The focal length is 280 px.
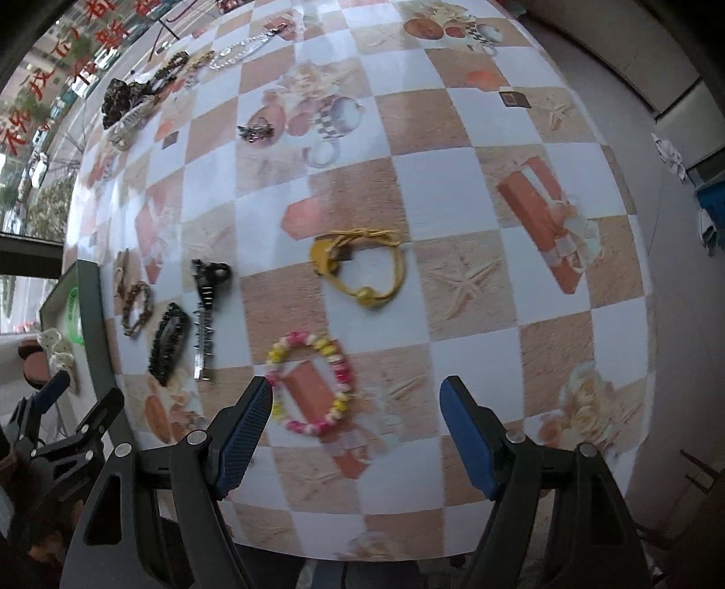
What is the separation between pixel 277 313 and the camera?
19.3 cm

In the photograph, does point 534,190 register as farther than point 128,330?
No

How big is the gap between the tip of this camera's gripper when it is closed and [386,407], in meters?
0.06

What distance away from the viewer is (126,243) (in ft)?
0.75

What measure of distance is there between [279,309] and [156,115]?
13.37 inches

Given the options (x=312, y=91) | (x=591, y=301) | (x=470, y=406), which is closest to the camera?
(x=470, y=406)

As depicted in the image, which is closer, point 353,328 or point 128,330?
point 353,328

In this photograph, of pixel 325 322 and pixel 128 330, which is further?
pixel 128 330

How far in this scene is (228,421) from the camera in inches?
3.13

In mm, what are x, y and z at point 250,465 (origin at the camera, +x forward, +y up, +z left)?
(197, -131, 89)

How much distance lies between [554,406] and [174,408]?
32.2 cm

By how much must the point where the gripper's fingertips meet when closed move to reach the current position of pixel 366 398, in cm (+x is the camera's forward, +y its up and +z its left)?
(5.2, -2.3, -0.6)

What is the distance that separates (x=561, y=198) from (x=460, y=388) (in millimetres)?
170

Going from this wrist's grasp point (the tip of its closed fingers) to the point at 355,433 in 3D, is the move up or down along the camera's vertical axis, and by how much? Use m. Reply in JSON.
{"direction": "down", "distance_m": 0.050}

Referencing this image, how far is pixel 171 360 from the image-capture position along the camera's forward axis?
209 millimetres

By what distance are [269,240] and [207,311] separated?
7.6 cm

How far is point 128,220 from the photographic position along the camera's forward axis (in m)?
0.23

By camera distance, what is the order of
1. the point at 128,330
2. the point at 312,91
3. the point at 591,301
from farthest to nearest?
the point at 128,330 > the point at 312,91 > the point at 591,301

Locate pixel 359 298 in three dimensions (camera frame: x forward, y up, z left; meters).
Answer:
(0.176, 0.007, -0.003)

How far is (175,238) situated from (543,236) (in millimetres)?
303

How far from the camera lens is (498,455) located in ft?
0.21

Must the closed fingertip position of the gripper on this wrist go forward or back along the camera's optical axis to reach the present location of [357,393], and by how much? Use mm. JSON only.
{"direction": "forward", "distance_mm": 53}

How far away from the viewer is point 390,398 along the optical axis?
178 mm

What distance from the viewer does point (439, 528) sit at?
16.7 cm

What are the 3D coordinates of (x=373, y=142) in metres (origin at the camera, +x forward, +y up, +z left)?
(0.182, 0.125, -0.013)

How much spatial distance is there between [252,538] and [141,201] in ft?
1.25

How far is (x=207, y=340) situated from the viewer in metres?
0.20
